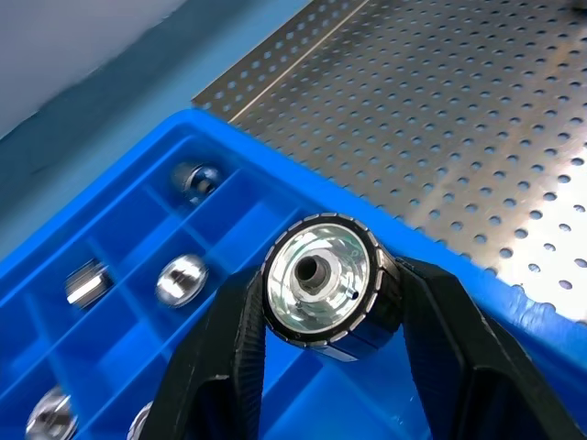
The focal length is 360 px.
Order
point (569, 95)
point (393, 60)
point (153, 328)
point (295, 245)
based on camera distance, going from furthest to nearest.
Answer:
point (393, 60) → point (569, 95) → point (153, 328) → point (295, 245)

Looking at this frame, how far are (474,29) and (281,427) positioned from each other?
1.146 ft

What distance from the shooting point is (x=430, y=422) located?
0.253 feet

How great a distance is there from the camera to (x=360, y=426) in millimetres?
172

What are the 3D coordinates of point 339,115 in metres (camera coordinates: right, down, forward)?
(0.041, -0.094, 0.310)

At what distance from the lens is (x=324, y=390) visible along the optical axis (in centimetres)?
18.7

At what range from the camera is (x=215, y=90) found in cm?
36.6

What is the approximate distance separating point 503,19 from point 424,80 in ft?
0.30

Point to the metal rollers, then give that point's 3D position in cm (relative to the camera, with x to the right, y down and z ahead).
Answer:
(318, 286), at (0.7, 1.7, 9.4)

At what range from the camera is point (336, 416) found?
0.18 meters

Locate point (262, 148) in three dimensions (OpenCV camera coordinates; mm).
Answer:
(-18, -45, 216)

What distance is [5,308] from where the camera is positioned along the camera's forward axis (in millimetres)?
219

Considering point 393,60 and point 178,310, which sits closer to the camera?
point 178,310

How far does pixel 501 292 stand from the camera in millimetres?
132

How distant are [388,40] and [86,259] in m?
0.32

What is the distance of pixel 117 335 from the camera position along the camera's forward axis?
22.3 centimetres

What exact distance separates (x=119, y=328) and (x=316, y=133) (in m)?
0.21

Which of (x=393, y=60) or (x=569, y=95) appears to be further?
(x=393, y=60)
